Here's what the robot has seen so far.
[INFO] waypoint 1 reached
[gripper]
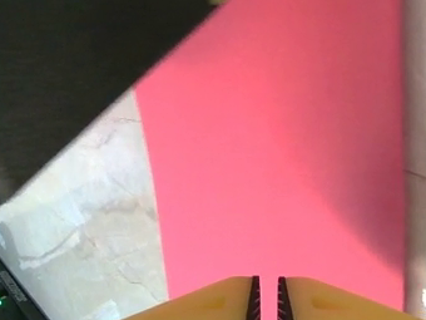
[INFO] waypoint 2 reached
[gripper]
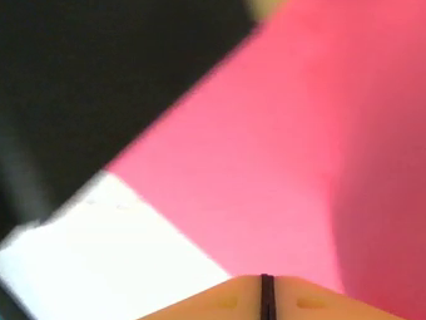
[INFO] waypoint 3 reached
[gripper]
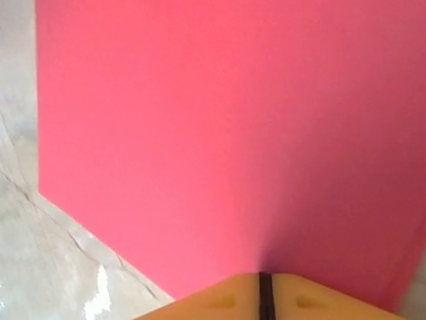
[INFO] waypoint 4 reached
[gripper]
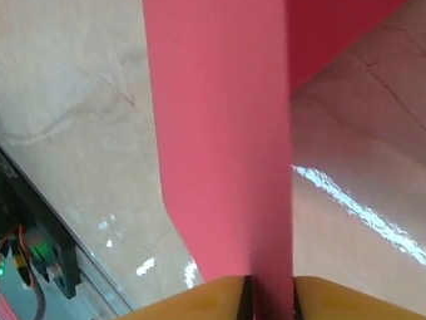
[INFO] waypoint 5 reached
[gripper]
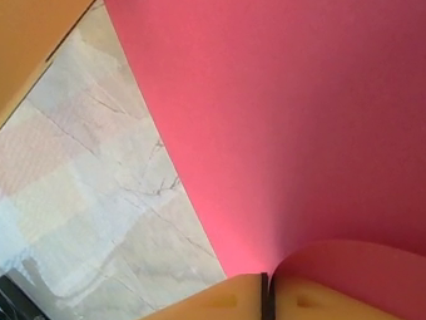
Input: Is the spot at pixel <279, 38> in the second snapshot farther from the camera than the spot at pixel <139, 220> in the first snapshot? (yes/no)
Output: no
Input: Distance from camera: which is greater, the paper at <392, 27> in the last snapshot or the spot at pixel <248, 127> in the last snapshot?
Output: spot at pixel <248, 127> in the last snapshot
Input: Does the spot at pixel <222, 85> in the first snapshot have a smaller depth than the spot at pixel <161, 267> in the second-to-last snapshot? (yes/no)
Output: yes
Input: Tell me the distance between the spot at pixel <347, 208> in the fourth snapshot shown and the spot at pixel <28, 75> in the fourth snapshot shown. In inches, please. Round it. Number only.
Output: 9
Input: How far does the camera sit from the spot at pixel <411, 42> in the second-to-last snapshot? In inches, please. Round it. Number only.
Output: 4
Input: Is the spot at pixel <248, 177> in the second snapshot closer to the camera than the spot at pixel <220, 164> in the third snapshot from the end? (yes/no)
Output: no
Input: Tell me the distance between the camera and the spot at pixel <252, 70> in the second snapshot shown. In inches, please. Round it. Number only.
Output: 4
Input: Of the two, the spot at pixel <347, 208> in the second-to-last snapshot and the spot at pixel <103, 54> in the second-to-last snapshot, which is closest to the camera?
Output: spot at pixel <347, 208> in the second-to-last snapshot
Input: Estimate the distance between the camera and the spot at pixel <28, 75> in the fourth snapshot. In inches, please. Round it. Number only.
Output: 11
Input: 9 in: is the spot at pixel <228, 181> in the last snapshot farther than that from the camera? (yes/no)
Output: no
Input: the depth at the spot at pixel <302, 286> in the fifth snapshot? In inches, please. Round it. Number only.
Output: 3
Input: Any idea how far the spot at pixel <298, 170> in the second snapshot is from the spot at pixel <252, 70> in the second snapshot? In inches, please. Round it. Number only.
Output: 1
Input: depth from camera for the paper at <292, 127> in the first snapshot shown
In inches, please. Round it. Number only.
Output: 4
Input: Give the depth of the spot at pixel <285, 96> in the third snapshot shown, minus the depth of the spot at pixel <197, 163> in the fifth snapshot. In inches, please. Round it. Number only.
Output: -1
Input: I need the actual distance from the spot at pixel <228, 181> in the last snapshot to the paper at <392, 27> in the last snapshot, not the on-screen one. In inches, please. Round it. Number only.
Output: 2
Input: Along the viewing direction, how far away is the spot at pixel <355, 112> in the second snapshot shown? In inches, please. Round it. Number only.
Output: 4
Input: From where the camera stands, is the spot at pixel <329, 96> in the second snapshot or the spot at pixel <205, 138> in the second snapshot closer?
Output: spot at pixel <329, 96> in the second snapshot
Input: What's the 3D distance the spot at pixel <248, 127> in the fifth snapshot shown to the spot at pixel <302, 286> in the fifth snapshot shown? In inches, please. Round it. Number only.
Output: 1
